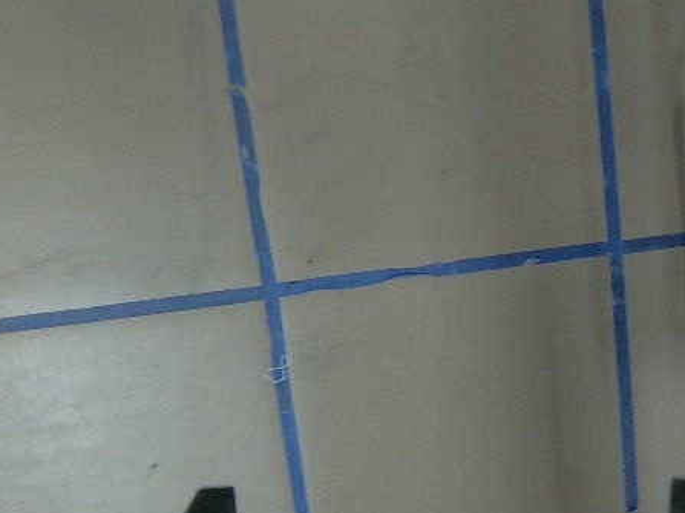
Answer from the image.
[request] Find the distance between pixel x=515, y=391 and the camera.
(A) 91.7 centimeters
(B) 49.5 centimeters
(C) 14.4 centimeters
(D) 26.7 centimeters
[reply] B
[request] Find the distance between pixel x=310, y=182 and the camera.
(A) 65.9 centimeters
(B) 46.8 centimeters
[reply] B
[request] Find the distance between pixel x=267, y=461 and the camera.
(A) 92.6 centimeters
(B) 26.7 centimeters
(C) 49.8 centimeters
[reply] C
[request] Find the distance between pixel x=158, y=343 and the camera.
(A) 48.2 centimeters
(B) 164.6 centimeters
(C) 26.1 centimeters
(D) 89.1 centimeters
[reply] A
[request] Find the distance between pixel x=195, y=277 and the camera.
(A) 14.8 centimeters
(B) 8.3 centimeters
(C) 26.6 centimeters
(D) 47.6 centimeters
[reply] D
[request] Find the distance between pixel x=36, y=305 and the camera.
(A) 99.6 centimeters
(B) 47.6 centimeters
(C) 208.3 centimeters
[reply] B
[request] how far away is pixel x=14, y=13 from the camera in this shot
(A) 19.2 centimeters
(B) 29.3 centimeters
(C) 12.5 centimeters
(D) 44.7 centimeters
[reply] D
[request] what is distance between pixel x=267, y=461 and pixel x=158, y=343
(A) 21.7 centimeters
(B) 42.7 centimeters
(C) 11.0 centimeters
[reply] C
